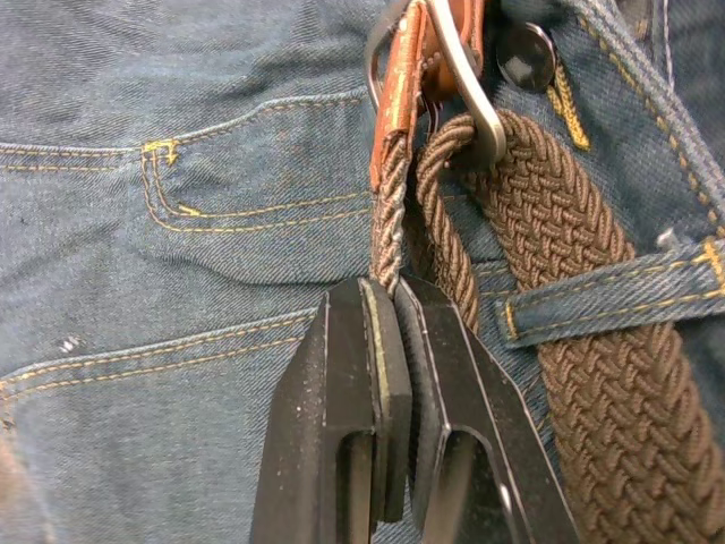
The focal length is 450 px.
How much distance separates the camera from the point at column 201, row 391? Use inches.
4.9 inches
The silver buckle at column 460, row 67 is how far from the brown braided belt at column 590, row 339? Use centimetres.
5.9 centimetres
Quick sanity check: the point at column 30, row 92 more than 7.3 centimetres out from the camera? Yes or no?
yes
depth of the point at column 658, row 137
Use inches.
3.4 inches
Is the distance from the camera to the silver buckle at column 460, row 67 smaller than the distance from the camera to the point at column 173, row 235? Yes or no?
yes
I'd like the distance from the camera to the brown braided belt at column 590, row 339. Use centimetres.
8.7 centimetres
